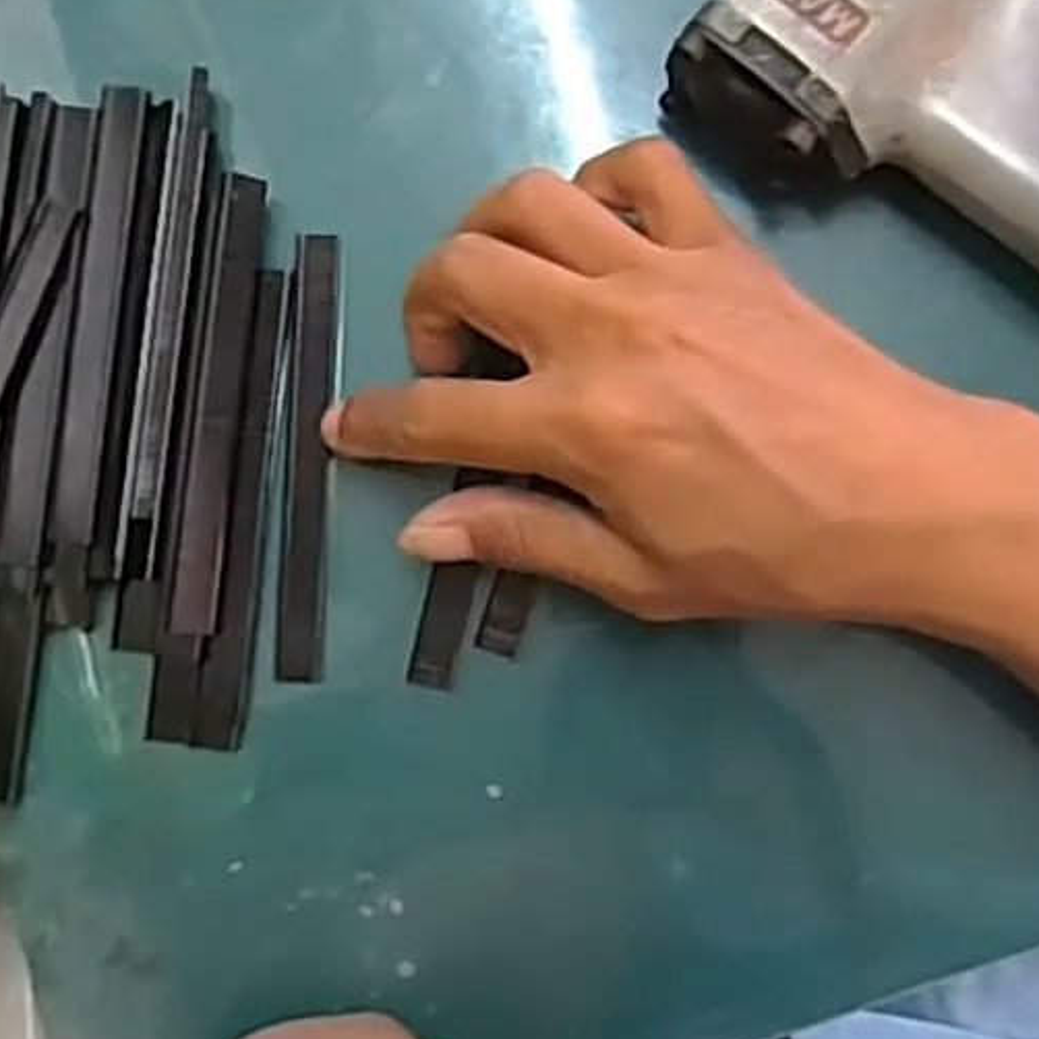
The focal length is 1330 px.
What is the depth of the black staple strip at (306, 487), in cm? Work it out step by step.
Opposite edges: (318, 236), (298, 685)
Physical span ≈ 11.1 cm
Span in the image = √((318 − 298)² + (685 − 236)²) = 449 px
Distance from the camera = focal length × physical span / span in the image = 1330 × 11.1 / 449 = 32.9 cm
